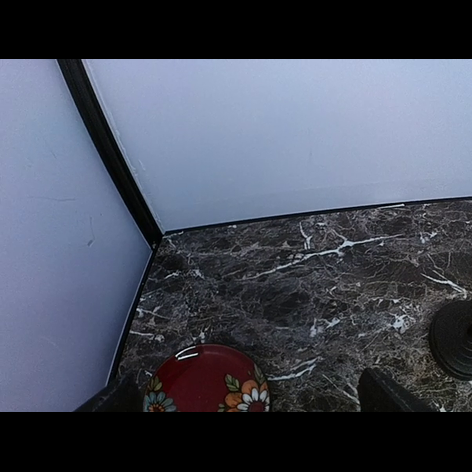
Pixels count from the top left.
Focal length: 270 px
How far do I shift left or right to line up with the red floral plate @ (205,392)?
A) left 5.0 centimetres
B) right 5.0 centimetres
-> A
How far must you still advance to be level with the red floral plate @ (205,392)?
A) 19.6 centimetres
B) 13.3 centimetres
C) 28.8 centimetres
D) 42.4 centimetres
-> B
